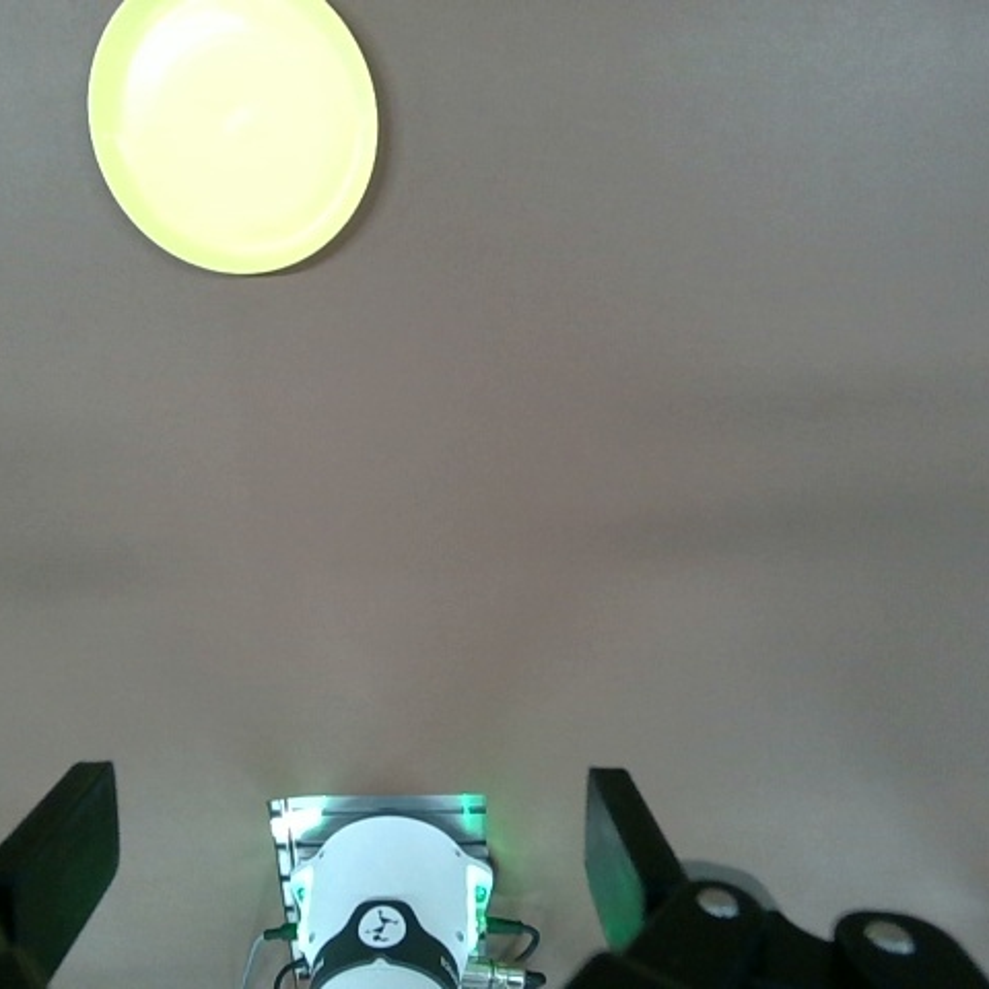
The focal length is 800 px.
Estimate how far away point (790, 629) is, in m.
0.652
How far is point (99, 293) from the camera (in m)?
0.566
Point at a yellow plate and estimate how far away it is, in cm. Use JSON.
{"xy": [231, 108], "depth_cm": 51.7}
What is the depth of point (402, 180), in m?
0.535
